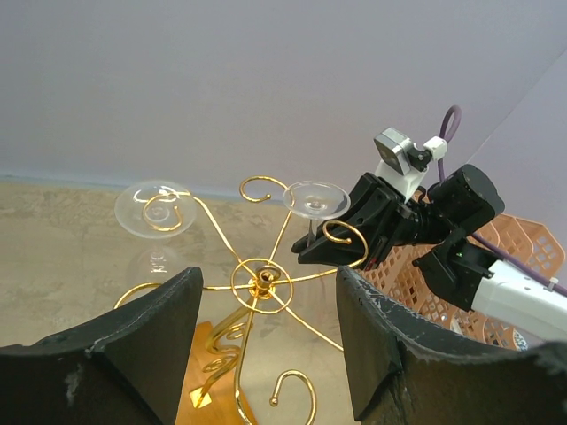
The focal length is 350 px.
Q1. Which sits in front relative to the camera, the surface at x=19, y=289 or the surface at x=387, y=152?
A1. the surface at x=387, y=152

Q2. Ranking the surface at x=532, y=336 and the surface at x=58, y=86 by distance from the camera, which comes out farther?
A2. the surface at x=58, y=86

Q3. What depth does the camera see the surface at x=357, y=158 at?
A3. 33.9 inches

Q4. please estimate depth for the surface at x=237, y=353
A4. 15.9 inches

